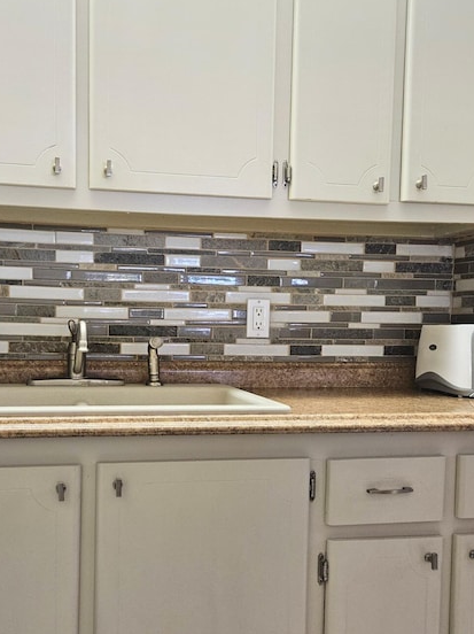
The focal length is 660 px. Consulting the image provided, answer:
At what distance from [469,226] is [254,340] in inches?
29.5

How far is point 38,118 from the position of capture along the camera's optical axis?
1.66m

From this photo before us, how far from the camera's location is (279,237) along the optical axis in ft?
7.01

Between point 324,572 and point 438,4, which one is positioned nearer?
point 324,572

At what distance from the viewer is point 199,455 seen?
143cm

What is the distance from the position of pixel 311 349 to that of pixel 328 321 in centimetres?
11

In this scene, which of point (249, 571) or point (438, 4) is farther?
point (438, 4)

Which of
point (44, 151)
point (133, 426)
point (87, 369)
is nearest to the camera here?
point (133, 426)

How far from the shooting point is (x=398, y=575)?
5.06 feet

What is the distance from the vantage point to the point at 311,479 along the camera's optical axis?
1502 mm

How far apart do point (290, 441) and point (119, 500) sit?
40cm

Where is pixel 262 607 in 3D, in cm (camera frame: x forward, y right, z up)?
(145, 6, -65)

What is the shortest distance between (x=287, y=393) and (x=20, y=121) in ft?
3.48

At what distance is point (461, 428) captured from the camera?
61.9 inches

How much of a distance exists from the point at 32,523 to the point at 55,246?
901 millimetres

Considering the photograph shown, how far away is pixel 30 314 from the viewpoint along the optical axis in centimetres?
193

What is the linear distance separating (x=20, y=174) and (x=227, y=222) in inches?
24.7

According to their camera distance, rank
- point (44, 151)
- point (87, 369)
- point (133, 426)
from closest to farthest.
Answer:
point (133, 426), point (44, 151), point (87, 369)

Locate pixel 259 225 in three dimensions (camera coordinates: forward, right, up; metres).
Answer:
(2.04, 0.07, 0.27)

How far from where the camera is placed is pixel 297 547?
148 cm

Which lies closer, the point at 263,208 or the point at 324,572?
the point at 324,572

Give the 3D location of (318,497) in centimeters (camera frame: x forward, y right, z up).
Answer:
(151, 19, -42)

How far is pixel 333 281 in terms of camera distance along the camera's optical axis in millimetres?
2189
